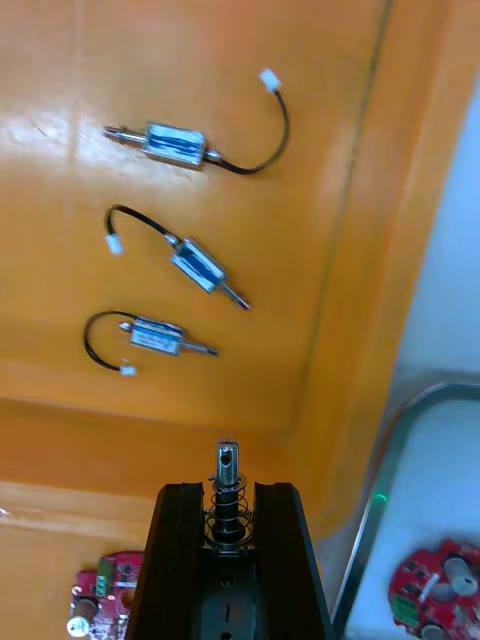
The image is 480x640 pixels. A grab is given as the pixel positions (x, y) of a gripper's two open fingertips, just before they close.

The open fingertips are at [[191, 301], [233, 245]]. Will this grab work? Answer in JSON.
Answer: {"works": true}

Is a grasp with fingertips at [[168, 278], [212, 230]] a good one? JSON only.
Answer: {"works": true}

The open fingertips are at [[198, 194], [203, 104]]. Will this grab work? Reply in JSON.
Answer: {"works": true}

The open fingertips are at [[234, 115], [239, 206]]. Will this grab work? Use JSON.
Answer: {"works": false, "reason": "slips"}

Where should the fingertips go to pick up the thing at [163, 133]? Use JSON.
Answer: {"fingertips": [[193, 188], [209, 115]]}

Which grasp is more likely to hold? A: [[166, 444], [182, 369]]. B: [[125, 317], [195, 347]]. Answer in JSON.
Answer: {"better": "B", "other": "misses"}

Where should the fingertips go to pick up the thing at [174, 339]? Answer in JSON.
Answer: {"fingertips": [[152, 361], [167, 304]]}

